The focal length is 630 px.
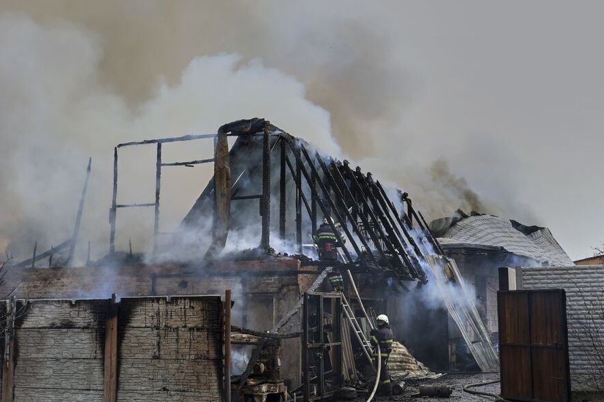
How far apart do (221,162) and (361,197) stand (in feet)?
15.9

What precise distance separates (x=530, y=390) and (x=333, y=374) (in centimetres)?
378

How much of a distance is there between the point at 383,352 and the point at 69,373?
5.75 m

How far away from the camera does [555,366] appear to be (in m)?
8.77

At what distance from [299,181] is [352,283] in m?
3.12

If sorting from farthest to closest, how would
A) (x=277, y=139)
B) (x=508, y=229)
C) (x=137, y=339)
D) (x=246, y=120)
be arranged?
(x=508, y=229) > (x=277, y=139) > (x=246, y=120) > (x=137, y=339)

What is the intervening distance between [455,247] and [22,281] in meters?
12.7

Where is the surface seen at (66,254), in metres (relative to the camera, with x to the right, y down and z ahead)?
(-7.28, 1.64, 19.64)

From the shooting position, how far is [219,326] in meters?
8.28

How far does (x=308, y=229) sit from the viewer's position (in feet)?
65.5

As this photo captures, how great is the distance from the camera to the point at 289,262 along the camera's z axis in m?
13.6

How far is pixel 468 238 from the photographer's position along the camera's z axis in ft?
88.9

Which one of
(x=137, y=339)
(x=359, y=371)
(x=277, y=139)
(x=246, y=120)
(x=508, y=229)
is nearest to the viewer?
(x=137, y=339)

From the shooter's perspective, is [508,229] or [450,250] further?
[508,229]

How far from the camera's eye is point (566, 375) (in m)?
8.64

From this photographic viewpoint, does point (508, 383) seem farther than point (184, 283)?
No

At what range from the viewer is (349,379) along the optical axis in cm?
1212

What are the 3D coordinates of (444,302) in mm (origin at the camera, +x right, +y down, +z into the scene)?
(4109, 2930, 18119)

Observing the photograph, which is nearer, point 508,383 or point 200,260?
point 508,383

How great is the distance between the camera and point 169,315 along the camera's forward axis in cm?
852

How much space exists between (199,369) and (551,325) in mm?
4998

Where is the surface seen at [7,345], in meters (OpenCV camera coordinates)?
(-4.20, 2.06, 9.08)

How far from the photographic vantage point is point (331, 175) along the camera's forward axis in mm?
17146
